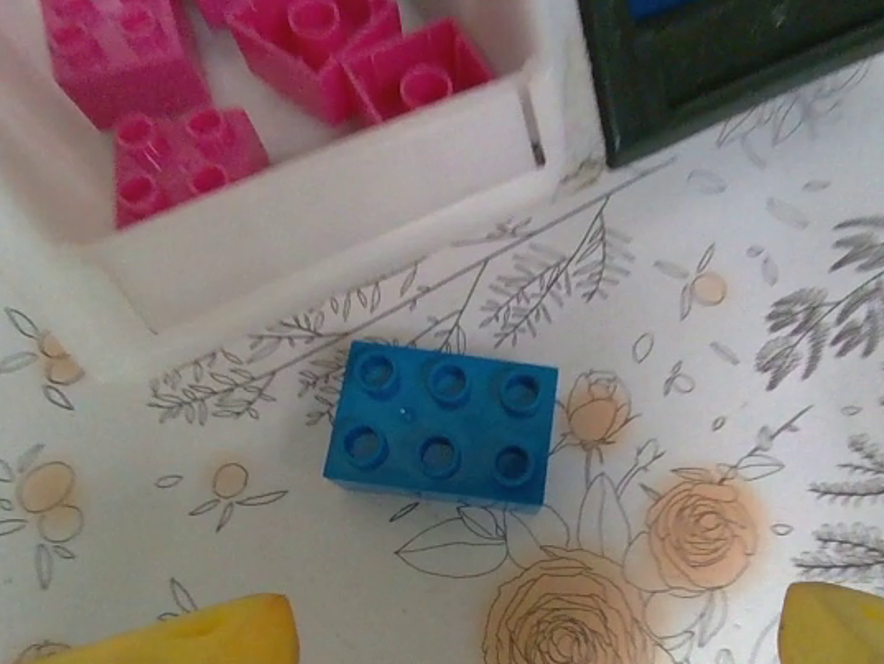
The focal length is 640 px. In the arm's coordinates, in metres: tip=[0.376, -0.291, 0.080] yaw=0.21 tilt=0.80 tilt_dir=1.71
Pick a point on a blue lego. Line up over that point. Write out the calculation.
Blue lego: pixel (438, 425)
Going straight down, the gripper lands at: (520, 620)
Offset right in the picture ≈ -0.018 m
Offset up in the picture ≈ 0.041 m
Picture right, in the arm's axes = (cos(yaw), sin(yaw)) = (cos(0.21), sin(0.21)) = (0.978, 0.208)
Picture up, in the arm's axes = (-sin(yaw), cos(yaw)) = (-0.208, 0.978)
Move = offset right * picture right + offset up * picture up = -0.018 * (0.978, 0.208) + 0.041 * (-0.208, 0.978) = (-0.026, 0.036) m
New position = tip + move = (0.376, -0.291) + (-0.026, 0.036) = (0.350, -0.255) m
Distance to move = sqrt((-0.026)^2 + 0.036^2) = 0.044 m
Lined up to begin with (within 0.02 m)? 0.044 >= 0.02, so no
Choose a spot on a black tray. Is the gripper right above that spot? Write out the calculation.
Black tray: pixel (675, 71)
Going straight down, the gripper lands at: (520, 620)
Offset right in the picture ≈ 0.035 m
Offset up in the picture ≈ 0.117 m
Picture right, in the arm's axes = (cos(yaw), sin(yaw)) = (cos(0.21), sin(0.21)) = (0.978, 0.208)
Picture up, in the arm's axes = (-sin(yaw), cos(yaw)) = (-0.208, 0.978)
Move = offset right * picture right + offset up * picture up = 0.035 * (0.978, 0.208) + 0.117 * (-0.208, 0.978) = (0.010, 0.122) m
New position = tip + move = (0.376, -0.291) + (0.010, 0.122) = (0.386, -0.169) m
Distance to move = sqrt(0.010^2 + 0.122^2) = 0.122 m
Lined up (within 0.02 m)? 0.122 >= 0.02, so no
